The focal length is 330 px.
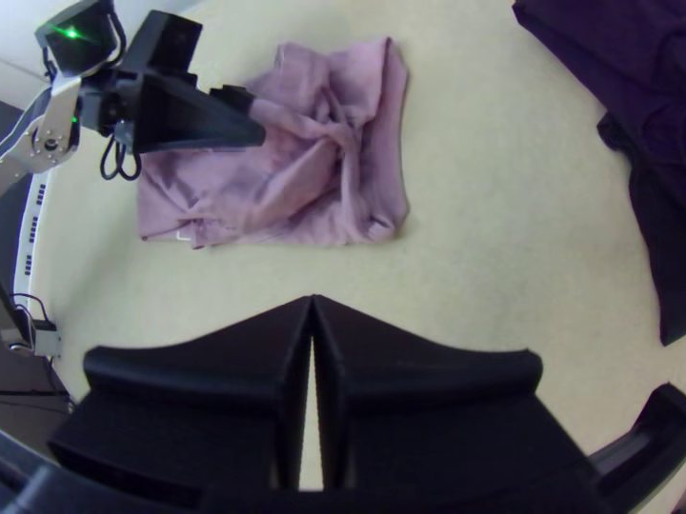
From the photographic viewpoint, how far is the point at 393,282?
0.219 m

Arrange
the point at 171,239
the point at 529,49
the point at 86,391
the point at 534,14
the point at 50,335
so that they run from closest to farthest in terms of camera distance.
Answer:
the point at 534,14
the point at 529,49
the point at 171,239
the point at 86,391
the point at 50,335

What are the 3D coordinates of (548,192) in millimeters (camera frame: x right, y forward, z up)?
(135, 181, 37)

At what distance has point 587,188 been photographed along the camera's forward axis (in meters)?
0.169

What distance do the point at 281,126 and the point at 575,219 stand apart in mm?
210

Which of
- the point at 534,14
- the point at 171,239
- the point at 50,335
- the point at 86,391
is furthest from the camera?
the point at 50,335

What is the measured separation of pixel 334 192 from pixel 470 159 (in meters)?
0.100

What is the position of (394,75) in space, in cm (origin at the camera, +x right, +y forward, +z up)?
(4.4, 22.8, 14.1)

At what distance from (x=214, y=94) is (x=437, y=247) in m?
0.206

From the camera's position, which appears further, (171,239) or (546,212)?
(171,239)

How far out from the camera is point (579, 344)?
163 mm

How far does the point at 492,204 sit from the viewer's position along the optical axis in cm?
19.6

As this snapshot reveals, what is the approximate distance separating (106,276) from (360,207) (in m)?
0.384

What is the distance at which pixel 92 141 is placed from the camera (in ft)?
1.575

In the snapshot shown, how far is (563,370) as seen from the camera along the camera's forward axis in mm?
165

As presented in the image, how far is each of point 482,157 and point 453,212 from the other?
4.4 centimetres

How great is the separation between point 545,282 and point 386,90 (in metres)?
0.181

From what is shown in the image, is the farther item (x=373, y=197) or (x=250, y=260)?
(x=250, y=260)

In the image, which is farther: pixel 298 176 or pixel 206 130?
pixel 298 176

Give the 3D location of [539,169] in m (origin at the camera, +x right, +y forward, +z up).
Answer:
(0.132, 0.184, 0.053)

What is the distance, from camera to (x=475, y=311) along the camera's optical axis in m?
0.195

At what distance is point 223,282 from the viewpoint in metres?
0.279

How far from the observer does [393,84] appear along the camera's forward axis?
22.8cm
